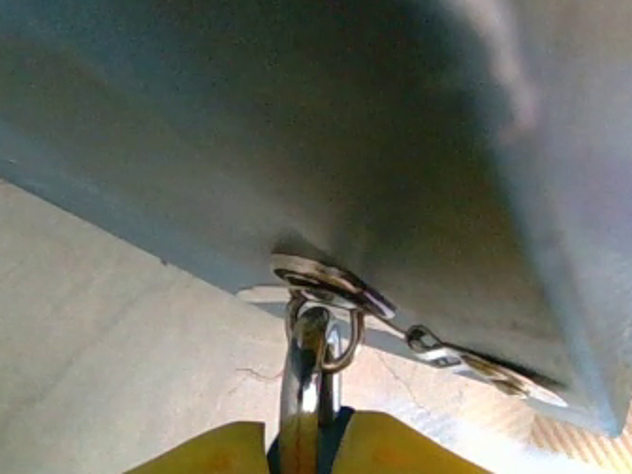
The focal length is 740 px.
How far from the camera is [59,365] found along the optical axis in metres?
0.113

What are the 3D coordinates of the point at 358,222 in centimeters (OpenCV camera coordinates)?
(0.4, -0.1, 7.0)

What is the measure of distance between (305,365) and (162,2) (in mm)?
53

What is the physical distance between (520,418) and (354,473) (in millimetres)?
478

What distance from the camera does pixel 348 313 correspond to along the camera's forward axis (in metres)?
0.095

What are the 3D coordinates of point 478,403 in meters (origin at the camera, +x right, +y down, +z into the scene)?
(0.084, 0.085, 0.390)

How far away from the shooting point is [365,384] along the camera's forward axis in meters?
0.233

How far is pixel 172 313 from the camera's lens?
0.443ft

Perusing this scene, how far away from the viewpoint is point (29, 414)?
0.359ft

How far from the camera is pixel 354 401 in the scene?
0.228m

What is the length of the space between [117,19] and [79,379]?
83 mm

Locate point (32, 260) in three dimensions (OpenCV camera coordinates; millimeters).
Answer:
(-40, 3, 103)

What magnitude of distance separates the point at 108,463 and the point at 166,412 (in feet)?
0.051

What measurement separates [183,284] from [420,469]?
70mm

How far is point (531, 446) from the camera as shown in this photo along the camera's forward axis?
652mm

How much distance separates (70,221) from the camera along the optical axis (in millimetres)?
107

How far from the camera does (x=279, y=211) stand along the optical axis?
74 mm
